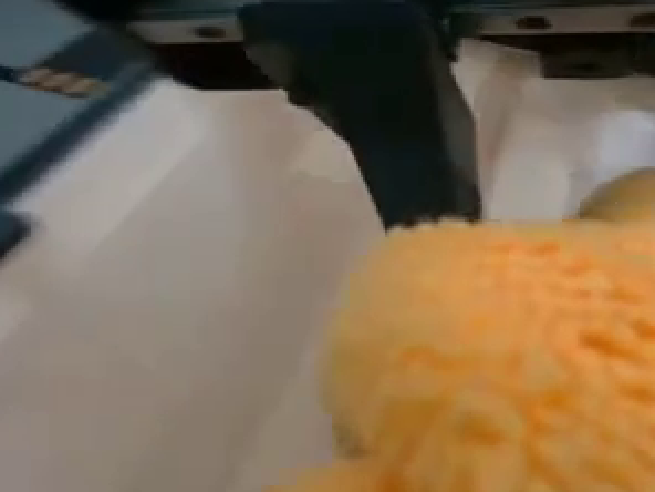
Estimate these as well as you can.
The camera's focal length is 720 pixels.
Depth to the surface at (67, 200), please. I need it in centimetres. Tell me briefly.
32.2 cm from the camera.
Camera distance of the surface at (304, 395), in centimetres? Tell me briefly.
Depth: 24.0 cm.
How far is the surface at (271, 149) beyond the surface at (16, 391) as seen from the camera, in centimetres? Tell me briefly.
10.9 cm behind.
